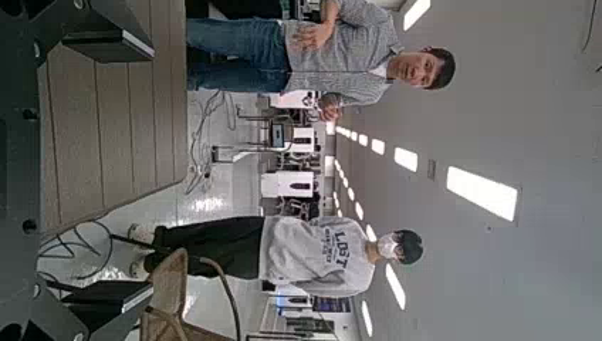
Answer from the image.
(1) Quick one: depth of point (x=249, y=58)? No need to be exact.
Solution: 1.57 meters
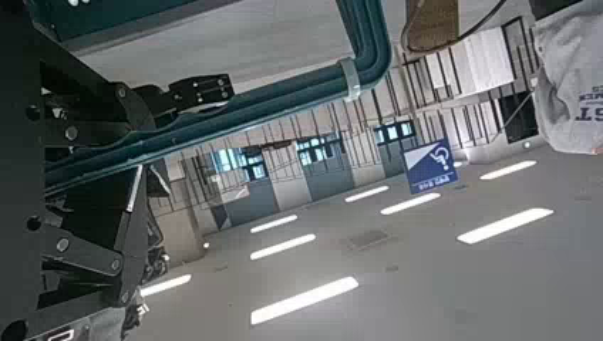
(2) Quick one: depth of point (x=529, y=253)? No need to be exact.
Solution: 2.99 meters
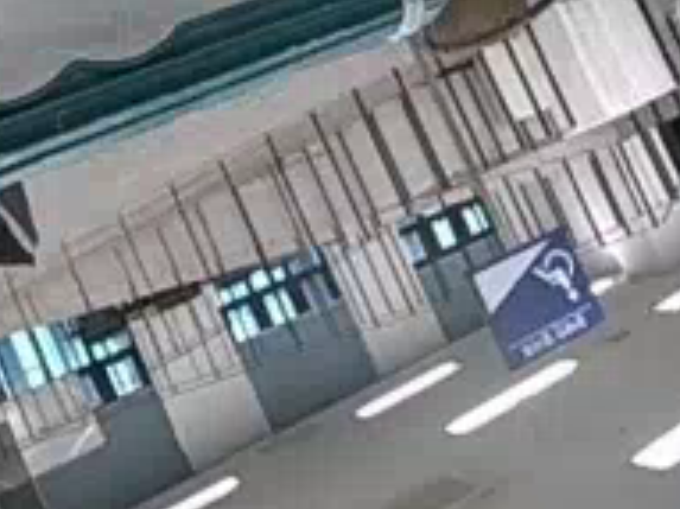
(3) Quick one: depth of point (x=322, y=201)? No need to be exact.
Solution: 4.66 meters
